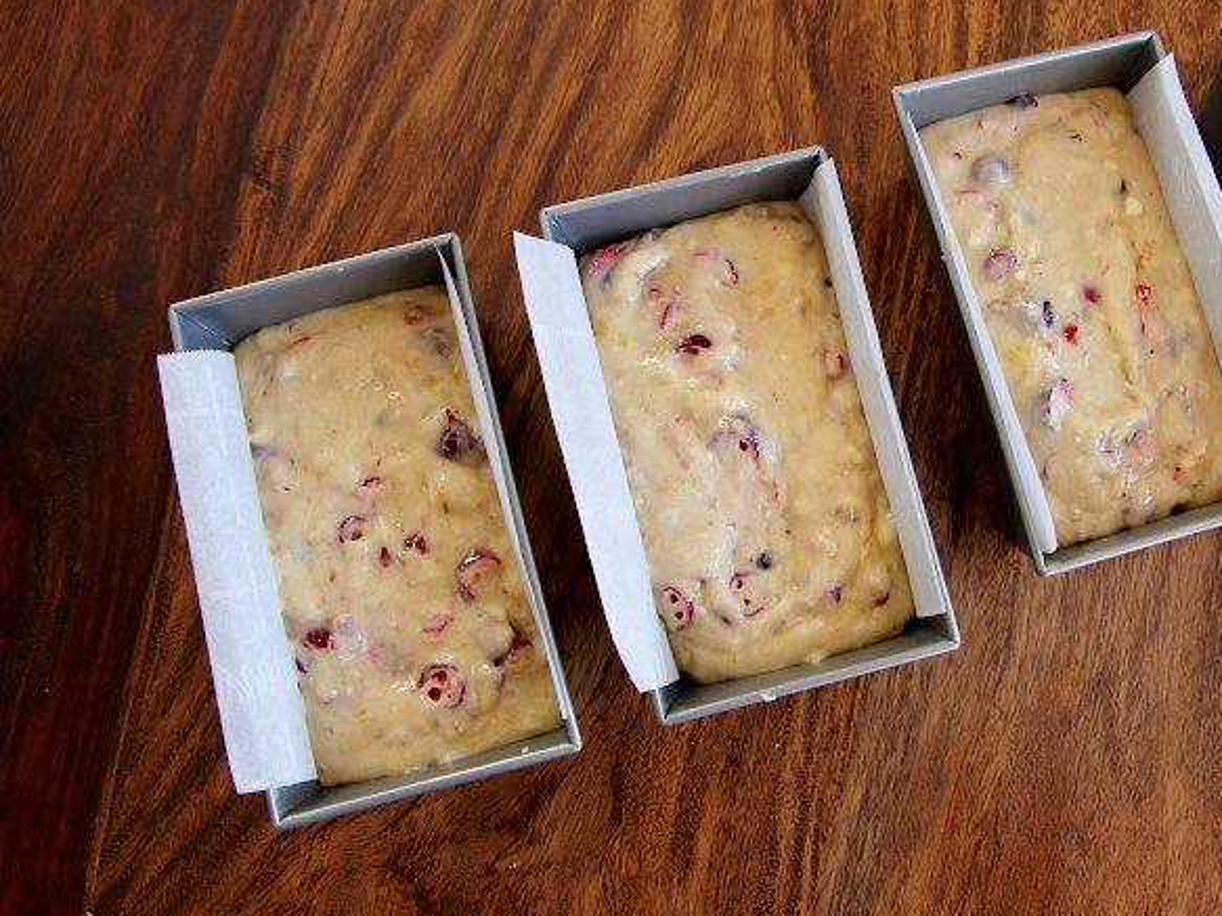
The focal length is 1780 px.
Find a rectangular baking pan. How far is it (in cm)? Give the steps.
Pixel: (328, 294)
Opposite edges: (328, 265), (453, 784)
Apparent size = √((453 - 328)² + (784 - 265)²) = 534 px
Real size ≈ 15.2 cm
Depth = focal length × real size / apparent size = 1780 × 15.2 / 534 = 50.7 cm
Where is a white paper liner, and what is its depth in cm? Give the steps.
Pixel: (246, 558)
Opposite edges: (229, 353), (242, 789)
Apparent size = √((242 - 229)² + (789 - 353)²) = 436 px
Real size ≈ 12.1 cm
Depth = focal length × real size / apparent size = 1780 × 12.1 / 436 = 49.4 cm
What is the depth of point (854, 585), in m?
0.51
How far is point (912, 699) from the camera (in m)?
0.56
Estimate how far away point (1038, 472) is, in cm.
51.2
